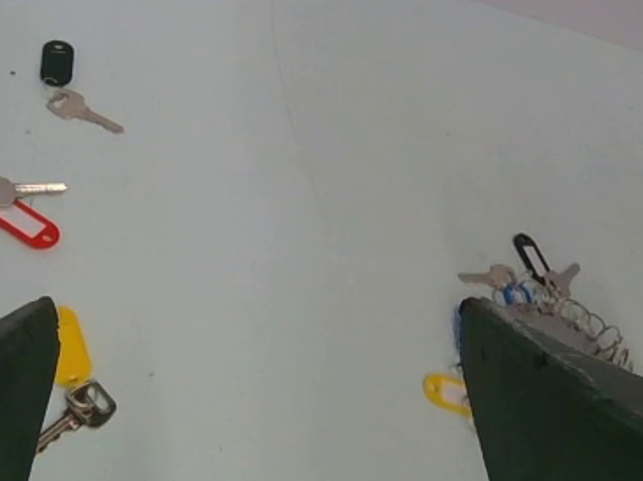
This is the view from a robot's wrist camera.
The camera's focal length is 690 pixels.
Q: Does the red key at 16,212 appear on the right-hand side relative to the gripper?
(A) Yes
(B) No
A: B
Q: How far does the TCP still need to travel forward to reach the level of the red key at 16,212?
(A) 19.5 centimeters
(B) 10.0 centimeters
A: A
